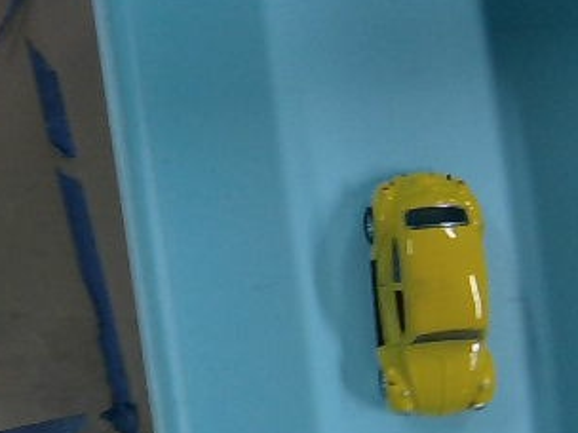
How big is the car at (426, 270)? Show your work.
True span ≈ 10.4 cm
Edges: (418, 172), (439, 415)
Span in pixels = √((439 - 418)² + (415 - 172)²) = 244 px
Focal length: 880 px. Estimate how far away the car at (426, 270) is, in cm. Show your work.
Depth = focal length · true span / span in pixels = 880 · 10.4 / 244 = 37.5 cm
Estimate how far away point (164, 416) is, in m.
0.317
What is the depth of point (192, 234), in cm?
39.0
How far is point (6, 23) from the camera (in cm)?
38.8
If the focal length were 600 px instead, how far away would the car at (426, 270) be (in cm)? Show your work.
Depth = focal length · true span / span in pixels = 600 · 10.4 / 244 = 25.6 cm
